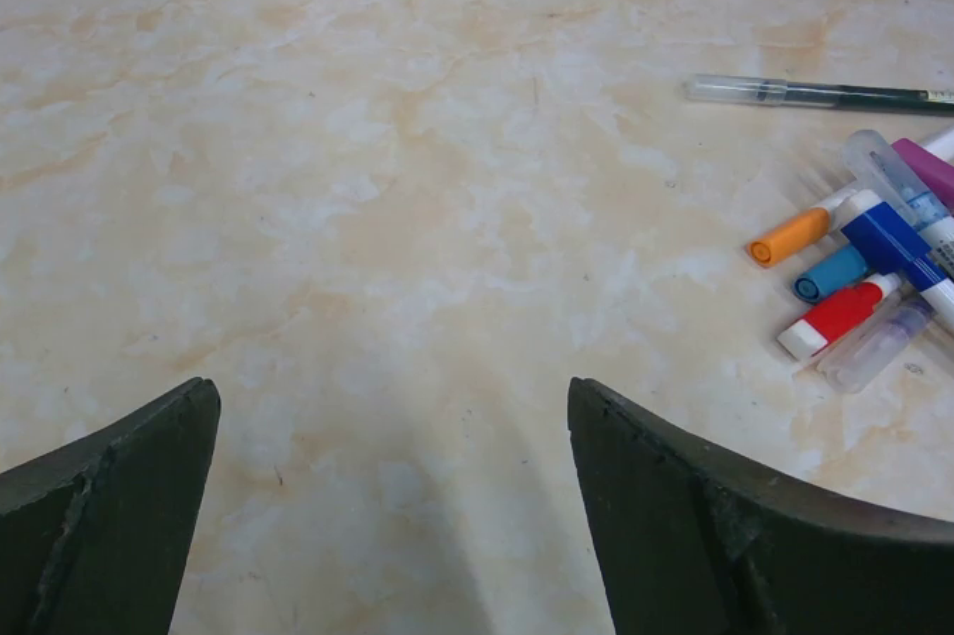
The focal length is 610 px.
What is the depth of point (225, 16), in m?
0.336
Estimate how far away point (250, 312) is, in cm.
23.8
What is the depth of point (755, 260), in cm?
23.6
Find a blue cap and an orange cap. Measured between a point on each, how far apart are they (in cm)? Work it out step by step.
Blue cap: pixel (830, 274), depth ≈ 21.9 cm
Orange cap: pixel (791, 237), depth ≈ 23.0 cm
Difference in the image plane ≈ 1.6 cm
Depth difference = 23.0 − 21.9 = 1.1 cm
Straight-line distance = √(difference in the image plane² + depth difference²) = √(1.6² + 1.1²) = 1.9 cm
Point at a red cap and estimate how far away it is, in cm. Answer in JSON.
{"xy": [840, 312], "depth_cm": 21.1}
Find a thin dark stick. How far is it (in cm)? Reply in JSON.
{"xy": [826, 95], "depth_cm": 27.1}
